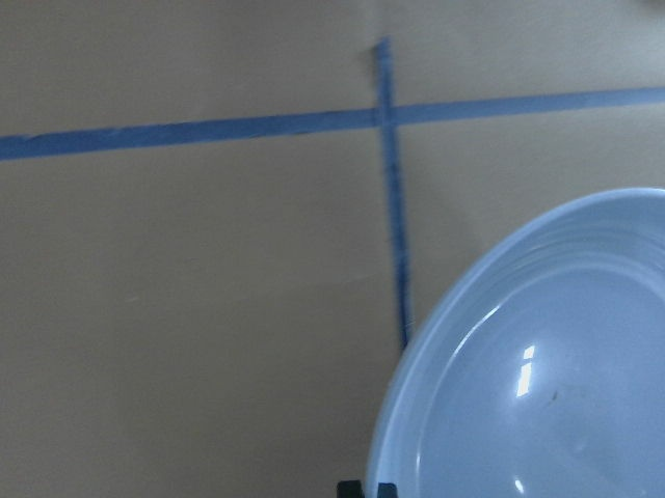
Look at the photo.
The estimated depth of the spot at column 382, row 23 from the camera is 0.255 metres.
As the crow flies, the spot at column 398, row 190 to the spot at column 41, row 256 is 0.174 metres.
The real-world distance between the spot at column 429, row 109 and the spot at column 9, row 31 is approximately 0.201 metres.
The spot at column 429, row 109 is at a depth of 0.265 metres.
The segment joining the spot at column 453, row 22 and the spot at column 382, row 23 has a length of 0.044 metres.
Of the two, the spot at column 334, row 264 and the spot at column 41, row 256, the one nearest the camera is the spot at column 41, row 256.
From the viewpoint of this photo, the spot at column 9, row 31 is 0.207 metres away.
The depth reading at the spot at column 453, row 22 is 0.269 metres.
